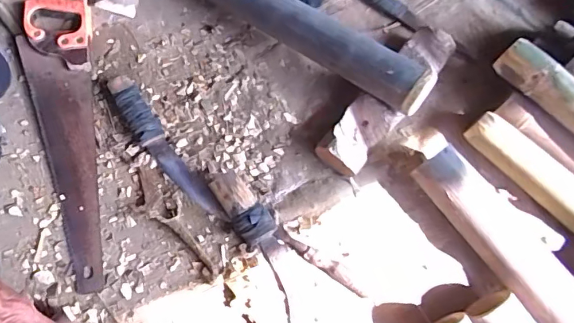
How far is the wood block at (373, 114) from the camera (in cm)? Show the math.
Edge pixels: (448, 34), (330, 167)
True span ≈ 29.1 cm
Span in pixels = √((448 - 330)² + (167 - 34)²) = 178 px
Focal length ≈ 460 px
Depth = focal length × true span / span in pixels = 460 × 29.1 / 178 = 75.2 cm
